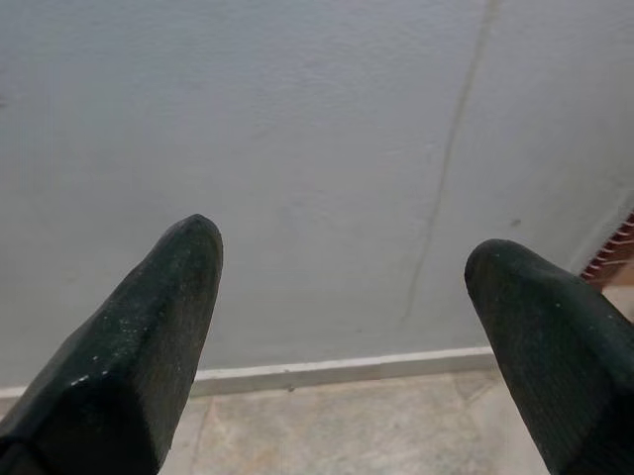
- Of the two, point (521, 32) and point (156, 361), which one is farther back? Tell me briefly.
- Point (521, 32), by depth.
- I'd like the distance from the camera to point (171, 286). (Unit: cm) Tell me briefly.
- Approximately 7.0 cm.
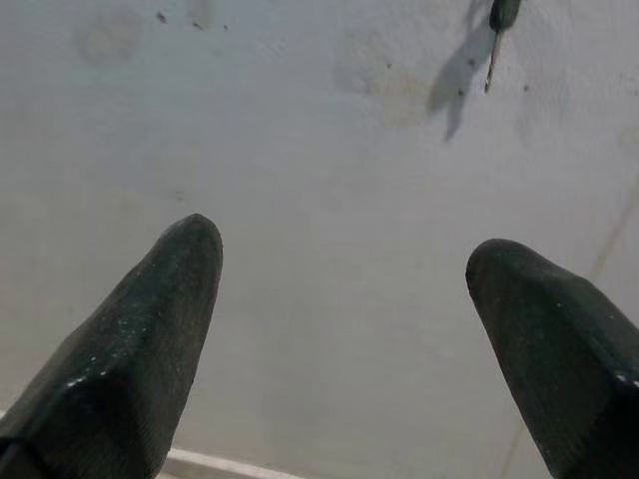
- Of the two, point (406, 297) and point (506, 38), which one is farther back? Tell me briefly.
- Point (406, 297), by depth.
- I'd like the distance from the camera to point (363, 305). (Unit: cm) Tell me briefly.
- Approximately 49.7 cm.
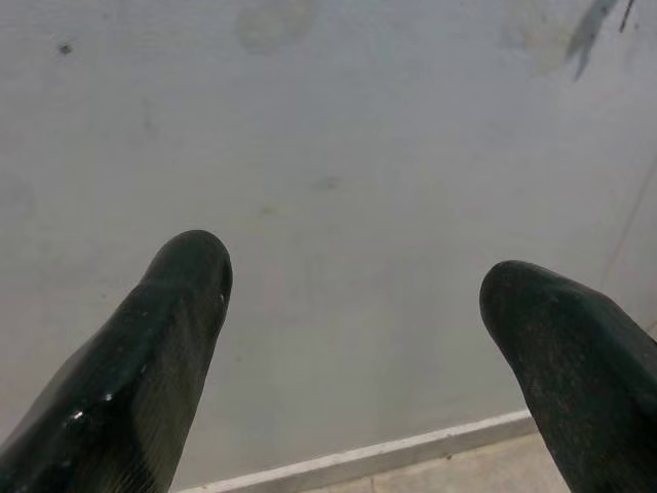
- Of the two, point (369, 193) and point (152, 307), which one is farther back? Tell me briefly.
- Point (369, 193), by depth.
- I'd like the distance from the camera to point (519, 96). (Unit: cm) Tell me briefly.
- Approximately 47.2 cm.
